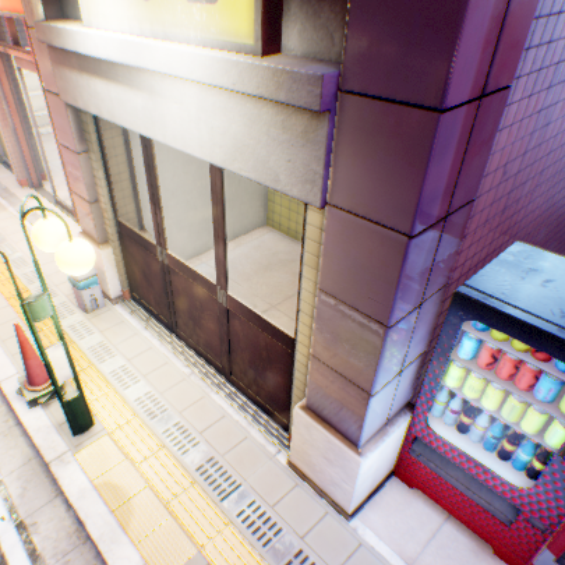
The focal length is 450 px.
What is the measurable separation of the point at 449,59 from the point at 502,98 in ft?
2.09

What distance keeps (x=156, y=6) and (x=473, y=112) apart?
82.9 inches

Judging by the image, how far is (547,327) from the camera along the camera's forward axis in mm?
2654

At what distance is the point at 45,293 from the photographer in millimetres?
3344

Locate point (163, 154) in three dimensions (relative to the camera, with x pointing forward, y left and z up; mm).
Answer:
(5776, 1572, 1665)

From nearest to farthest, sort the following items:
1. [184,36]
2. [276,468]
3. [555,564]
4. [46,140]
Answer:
[184,36], [555,564], [276,468], [46,140]

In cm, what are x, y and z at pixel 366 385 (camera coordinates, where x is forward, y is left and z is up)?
(296, -53, -68)

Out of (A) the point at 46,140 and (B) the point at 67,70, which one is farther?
(A) the point at 46,140

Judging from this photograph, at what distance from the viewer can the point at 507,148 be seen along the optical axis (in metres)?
3.03

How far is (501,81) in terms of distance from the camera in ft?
7.35

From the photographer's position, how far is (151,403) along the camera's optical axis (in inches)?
180

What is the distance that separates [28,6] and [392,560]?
19.5 ft

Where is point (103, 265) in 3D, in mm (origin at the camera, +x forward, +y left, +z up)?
(5581, 2330, 210)

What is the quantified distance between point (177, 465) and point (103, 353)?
185 cm

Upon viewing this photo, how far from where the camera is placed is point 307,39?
2.45 m

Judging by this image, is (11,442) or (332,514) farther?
(11,442)

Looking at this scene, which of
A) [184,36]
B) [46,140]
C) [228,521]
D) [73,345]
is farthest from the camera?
[46,140]

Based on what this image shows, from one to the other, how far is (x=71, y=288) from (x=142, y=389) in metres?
2.39

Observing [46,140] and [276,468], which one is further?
[46,140]

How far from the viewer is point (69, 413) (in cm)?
400

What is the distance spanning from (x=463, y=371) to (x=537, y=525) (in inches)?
44.6

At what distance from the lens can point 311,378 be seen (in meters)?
3.36

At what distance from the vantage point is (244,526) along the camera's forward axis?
361 centimetres
